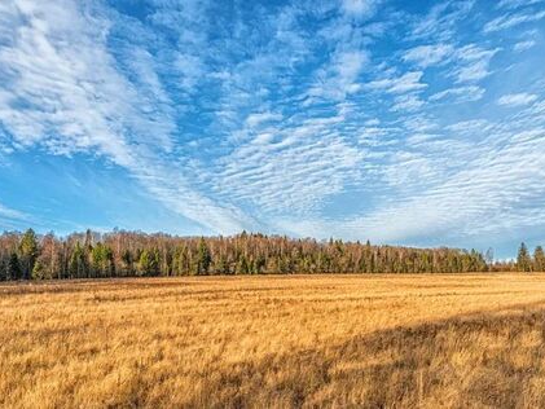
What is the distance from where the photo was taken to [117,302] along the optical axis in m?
27.0

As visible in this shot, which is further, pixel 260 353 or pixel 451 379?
pixel 260 353

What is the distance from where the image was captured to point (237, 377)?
7756mm

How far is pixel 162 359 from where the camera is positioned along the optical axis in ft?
30.2

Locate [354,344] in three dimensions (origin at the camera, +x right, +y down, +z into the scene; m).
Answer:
(1.83, 3.16, 10.63)

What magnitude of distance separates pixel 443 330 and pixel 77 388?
9.74 meters

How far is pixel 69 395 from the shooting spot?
256 inches

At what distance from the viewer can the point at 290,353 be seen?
954cm

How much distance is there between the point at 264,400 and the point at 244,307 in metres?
16.3

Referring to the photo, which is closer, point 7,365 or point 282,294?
point 7,365

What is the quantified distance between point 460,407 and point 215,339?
22.0ft

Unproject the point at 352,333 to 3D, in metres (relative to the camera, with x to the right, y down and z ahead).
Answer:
(2.09, 3.37, 12.36)

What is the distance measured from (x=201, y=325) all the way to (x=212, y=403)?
340 inches

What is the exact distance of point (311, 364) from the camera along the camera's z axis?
856 centimetres

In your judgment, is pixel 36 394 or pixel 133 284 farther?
pixel 133 284

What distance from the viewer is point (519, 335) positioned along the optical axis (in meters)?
12.3

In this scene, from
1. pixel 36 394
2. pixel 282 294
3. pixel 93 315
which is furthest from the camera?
pixel 282 294

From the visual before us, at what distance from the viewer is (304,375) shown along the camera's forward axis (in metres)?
7.72

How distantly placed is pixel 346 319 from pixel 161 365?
920 cm

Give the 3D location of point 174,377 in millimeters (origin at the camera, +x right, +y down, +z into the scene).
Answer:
(-1601, 2812, 7615)

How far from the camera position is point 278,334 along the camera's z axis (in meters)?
12.1

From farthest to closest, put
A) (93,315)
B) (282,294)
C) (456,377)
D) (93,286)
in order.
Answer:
1. (93,286)
2. (282,294)
3. (93,315)
4. (456,377)

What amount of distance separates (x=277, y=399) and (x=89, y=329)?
937 centimetres
